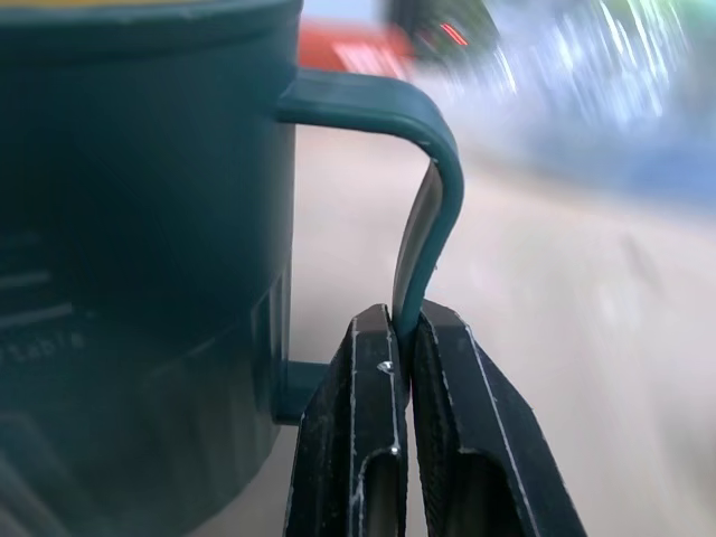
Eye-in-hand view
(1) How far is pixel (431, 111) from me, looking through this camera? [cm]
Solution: Estimated at 7 cm.
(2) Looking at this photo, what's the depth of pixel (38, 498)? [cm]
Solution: I'd say 7 cm.
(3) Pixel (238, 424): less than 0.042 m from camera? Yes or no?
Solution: no
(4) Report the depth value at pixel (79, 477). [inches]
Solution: That's 3 in.
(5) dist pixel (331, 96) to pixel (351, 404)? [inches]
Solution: It's about 2 in.
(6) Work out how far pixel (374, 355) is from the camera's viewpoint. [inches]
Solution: I'd estimate 3 in.
